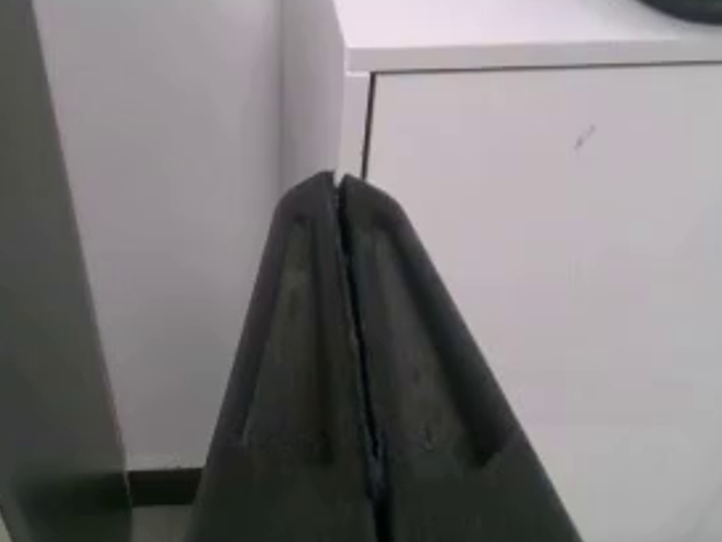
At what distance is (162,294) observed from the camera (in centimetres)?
71.7

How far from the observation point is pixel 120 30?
0.535 m

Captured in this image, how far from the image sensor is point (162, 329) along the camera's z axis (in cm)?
74.7

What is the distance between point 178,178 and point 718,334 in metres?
0.380

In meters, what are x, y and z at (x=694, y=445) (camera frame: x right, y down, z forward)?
(0.178, 0.094, 0.488)

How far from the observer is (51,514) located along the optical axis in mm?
531

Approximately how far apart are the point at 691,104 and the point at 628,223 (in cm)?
5.8

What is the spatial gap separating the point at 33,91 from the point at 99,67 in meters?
0.058

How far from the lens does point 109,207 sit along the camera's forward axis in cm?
63.9

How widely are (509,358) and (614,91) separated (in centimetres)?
14.7

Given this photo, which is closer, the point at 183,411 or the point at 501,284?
the point at 501,284

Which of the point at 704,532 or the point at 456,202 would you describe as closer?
the point at 456,202

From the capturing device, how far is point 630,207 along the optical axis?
0.346 metres

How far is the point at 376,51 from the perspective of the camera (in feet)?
0.912

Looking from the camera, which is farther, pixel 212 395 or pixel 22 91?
pixel 212 395

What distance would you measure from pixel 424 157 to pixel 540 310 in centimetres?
10.7

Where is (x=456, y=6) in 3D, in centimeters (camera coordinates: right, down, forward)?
(3.1, -8.8, 29.0)

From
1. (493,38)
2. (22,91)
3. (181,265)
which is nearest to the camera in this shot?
(493,38)

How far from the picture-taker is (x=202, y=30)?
54.3 cm

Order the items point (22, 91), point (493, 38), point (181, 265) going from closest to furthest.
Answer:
point (493, 38)
point (22, 91)
point (181, 265)

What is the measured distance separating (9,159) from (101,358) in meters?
0.332

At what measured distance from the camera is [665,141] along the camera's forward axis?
1.059 feet

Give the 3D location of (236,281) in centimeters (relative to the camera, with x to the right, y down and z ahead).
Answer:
(-10.6, 0.9, 71.9)
